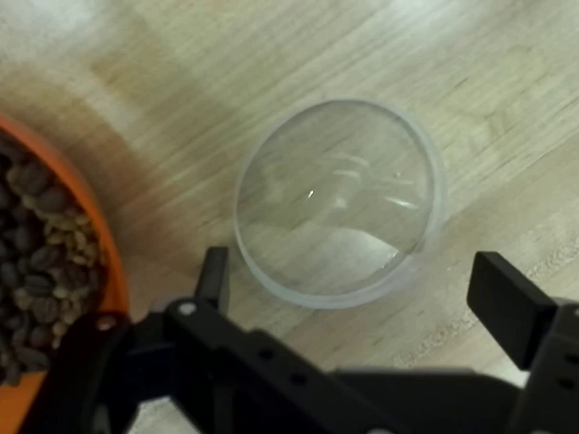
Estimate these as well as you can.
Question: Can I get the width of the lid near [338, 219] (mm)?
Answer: 80 mm

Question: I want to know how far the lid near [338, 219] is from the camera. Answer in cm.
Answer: 16.3 cm

